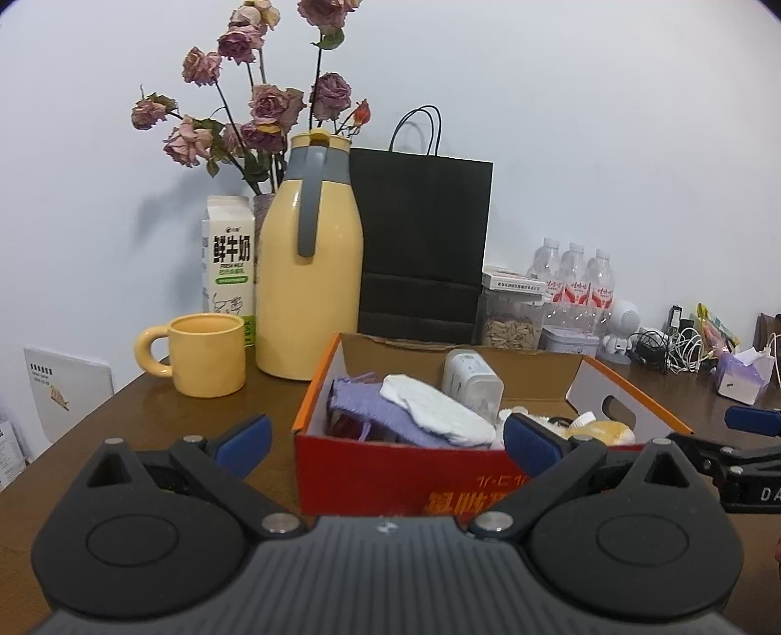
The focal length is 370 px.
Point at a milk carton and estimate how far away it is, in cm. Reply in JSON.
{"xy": [229, 225], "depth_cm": 48.1}
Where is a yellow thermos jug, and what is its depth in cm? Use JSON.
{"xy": [310, 261], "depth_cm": 41.0}
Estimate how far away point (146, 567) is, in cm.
3.9
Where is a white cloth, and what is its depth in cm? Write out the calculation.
Position in the image: (438, 413)
Endpoints: (384, 380), (487, 444)
Size in the image = √((487 - 384)² + (444 - 380)²) = 121 px
True size ≈ 10.1 cm
Depth = focal length × true size / size in the image = 370 × 10.1 / 121 = 30.9 cm
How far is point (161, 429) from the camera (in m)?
0.296
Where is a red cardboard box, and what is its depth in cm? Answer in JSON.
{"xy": [345, 477], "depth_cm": 21.5}
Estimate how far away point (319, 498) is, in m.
0.221
